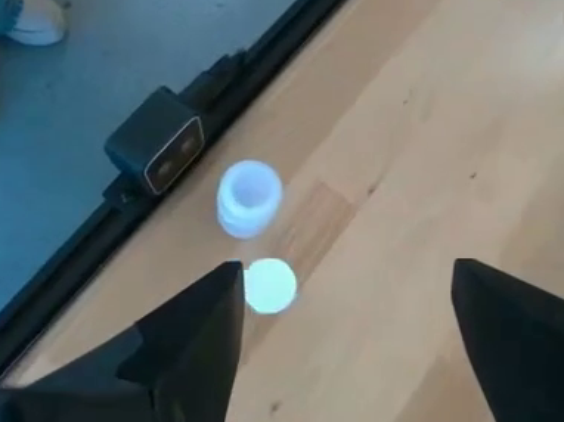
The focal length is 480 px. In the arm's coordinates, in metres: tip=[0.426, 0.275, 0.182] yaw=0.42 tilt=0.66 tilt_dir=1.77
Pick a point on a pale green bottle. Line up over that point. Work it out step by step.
Pale green bottle: at (269, 284)
Where the gripper would land: (274, 321)
Error right in the picture ≈ -0.009 m
Error up in the picture ≈ 0.015 m
Picture right, in the arm's axes = (cos(yaw), sin(yaw)) = (cos(0.42), sin(0.42)) = (0.913, 0.408)
Picture up, in the arm's axes = (-sin(yaw), cos(yaw)) = (-0.408, 0.913)
Move = error right × picture right + error up × picture up = -0.009 × (0.913, 0.408) + 0.015 × (-0.408, 0.913) = (-0.014, 0.010) m
Goal = tip + move = (0.426, 0.275) + (-0.014, 0.010) = (0.412, 0.285) m
Distance to move = √((-0.014)² + 0.010²) = 0.017 m
Already lined up (within 0.02 m)? 0.017 < 0.02, so yes
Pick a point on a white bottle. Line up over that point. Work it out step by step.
White bottle: at (247, 194)
Where the gripper would land: (274, 321)
Error right in the picture ≈ -0.021 m
Error up in the picture ≈ 0.059 m
Picture right, in the arm's axes = (cos(yaw), sin(yaw)) = (cos(0.42), sin(0.42)) = (0.913, 0.408)
Picture up, in the arm's axes = (-sin(yaw), cos(yaw)) = (-0.408, 0.913)
Move = error right × picture right + error up × picture up = -0.021 × (0.913, 0.408) + 0.059 × (-0.408, 0.913) = (-0.043, 0.045) m
Goal = tip + move = (0.426, 0.275) + (-0.043, 0.045) = (0.383, 0.320) m
Distance to move = √((-0.043)² + 0.045²) = 0.062 m
Already lined up (within 0.02 m)? 0.062 ≥ 0.02, so no
